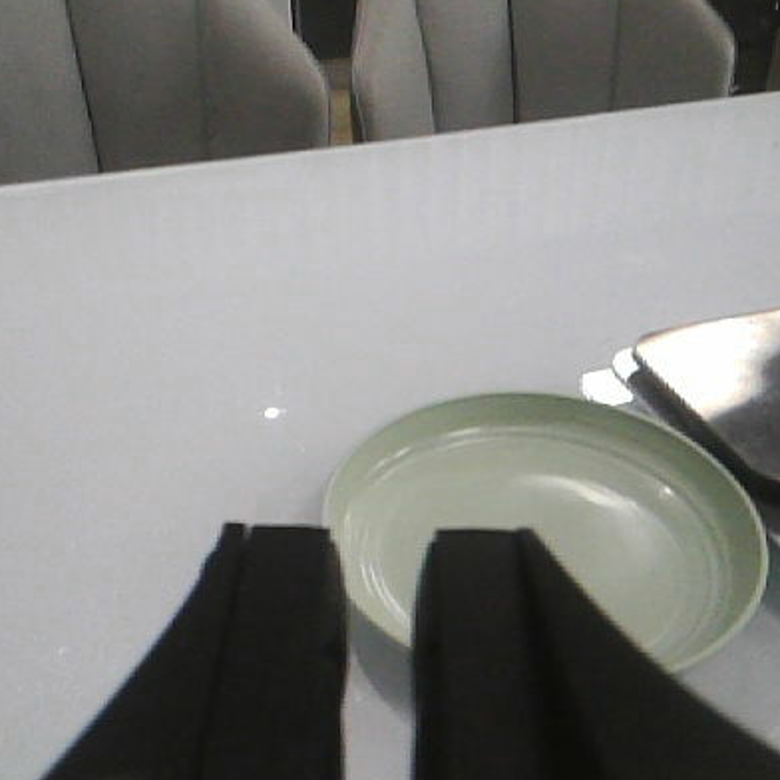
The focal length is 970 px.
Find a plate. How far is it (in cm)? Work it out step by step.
Location: (643, 518)
Opposite edges: (324, 506), (764, 546)
Apparent size = √((764 - 324)² + (546 - 506)²) = 442 px
True size ≈ 19.7 cm
Depth = focal length · true size / apparent size = 970 · 19.7 / 442 = 43.2 cm
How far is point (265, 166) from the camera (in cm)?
90.3
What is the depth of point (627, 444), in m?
0.509
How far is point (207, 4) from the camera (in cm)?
112.5
